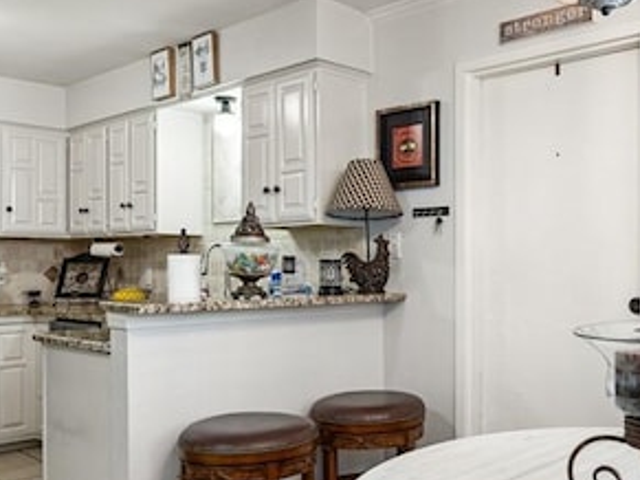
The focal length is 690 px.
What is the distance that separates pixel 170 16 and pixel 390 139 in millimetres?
1384

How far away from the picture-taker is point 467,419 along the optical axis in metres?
3.12

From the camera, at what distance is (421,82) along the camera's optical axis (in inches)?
135

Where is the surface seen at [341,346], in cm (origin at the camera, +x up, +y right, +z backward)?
(-51, 12, -330)

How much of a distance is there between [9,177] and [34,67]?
0.82 meters

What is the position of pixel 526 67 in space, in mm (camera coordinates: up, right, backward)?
(766, 926, -2986)

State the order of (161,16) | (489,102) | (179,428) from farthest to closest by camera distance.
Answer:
(161,16)
(489,102)
(179,428)

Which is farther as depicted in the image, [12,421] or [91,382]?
[12,421]

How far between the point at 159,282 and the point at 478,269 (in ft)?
9.08

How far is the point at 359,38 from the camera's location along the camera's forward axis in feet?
12.0

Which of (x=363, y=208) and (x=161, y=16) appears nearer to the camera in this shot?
(x=363, y=208)

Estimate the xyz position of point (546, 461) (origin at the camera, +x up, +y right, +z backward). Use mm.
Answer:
(-478, 489, -1402)

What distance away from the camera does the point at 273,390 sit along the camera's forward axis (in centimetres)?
296

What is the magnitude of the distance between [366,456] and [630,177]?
72.0 inches

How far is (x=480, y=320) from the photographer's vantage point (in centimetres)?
317

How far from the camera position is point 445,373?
323 centimetres

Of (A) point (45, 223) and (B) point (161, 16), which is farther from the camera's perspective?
(A) point (45, 223)

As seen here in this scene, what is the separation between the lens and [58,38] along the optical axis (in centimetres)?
441

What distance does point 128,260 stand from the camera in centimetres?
548

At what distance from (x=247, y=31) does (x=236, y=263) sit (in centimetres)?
145

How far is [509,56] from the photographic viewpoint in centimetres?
301

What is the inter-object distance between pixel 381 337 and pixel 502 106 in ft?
4.26

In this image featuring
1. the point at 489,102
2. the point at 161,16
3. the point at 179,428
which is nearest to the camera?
the point at 179,428
